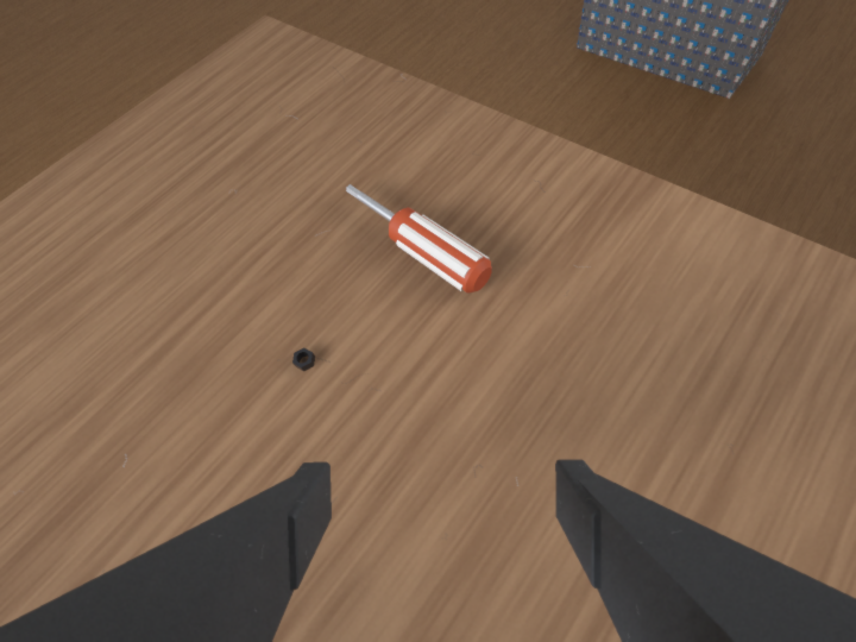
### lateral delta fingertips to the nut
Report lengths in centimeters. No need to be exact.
left: 7

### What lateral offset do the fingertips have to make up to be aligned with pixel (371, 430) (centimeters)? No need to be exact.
left: 3

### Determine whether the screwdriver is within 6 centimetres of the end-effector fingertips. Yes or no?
no

